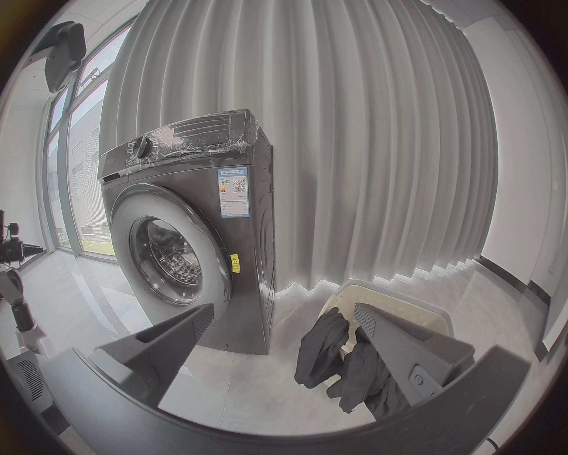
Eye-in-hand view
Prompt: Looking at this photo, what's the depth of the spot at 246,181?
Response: 31.4 centimeters

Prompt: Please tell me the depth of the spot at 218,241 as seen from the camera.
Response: 34.4 centimeters

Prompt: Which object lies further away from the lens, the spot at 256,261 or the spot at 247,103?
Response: the spot at 247,103

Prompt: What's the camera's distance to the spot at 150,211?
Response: 31.7 centimeters

